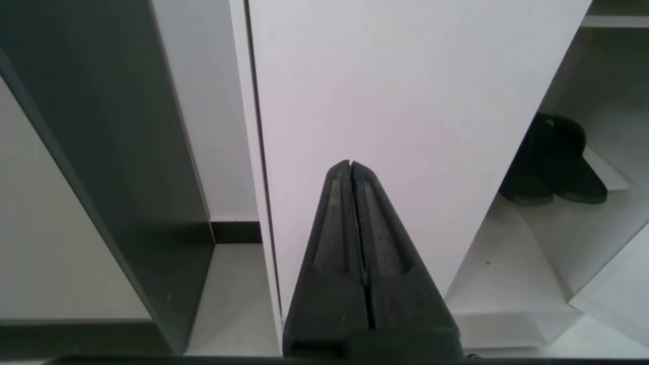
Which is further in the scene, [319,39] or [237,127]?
[237,127]

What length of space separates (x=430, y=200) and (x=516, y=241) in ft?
1.282

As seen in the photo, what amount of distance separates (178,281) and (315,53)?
493mm

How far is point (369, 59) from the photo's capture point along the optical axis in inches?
10.19

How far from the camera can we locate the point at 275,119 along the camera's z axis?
0.949 feet

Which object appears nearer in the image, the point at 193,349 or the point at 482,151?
the point at 482,151

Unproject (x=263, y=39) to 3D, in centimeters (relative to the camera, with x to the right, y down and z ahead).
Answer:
(-4.3, -10.7, 24.5)

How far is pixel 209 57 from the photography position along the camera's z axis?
1.702ft

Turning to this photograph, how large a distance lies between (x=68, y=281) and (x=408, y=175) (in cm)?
45.7

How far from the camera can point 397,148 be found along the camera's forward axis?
317 millimetres

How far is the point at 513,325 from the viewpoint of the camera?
0.627m

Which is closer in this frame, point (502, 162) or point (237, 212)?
point (502, 162)

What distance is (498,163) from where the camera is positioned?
335mm

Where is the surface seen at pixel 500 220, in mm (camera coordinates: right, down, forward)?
(359, 69, 682)

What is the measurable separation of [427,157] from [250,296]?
0.532 metres

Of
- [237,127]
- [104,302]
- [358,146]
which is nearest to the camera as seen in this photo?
[358,146]

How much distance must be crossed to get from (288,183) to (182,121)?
0.342 m

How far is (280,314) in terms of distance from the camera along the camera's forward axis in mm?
522

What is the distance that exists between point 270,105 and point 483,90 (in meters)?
0.178

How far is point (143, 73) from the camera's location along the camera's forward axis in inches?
17.91

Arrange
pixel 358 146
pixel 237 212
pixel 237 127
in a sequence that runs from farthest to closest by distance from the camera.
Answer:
pixel 237 212 > pixel 237 127 > pixel 358 146

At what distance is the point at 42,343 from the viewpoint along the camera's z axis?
0.586 metres

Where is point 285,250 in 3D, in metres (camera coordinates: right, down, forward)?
(-0.045, 0.078, 0.410)
